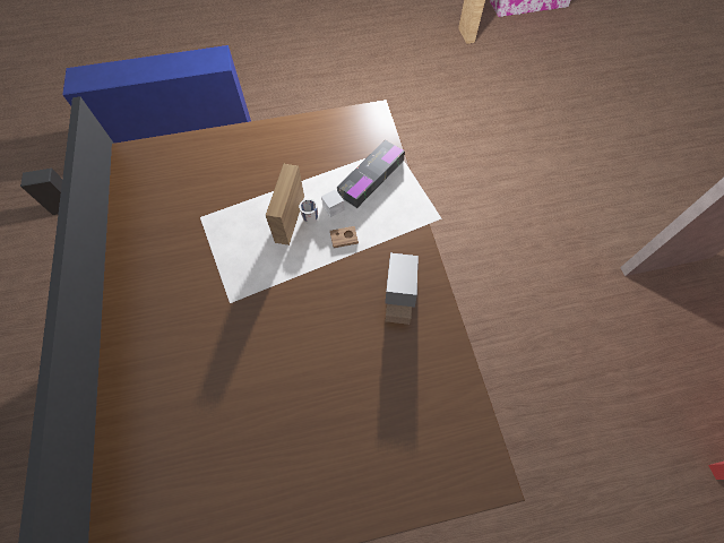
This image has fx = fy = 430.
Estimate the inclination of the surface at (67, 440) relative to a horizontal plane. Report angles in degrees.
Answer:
90
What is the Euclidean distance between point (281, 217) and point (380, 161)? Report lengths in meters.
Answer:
0.348
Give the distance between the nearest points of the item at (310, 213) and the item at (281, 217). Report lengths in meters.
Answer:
0.011
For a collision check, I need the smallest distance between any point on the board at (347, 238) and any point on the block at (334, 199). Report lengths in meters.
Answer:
0.046
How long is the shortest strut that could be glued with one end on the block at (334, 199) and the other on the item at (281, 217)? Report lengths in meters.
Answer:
0.054
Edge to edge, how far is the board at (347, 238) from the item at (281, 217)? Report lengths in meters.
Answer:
0.093
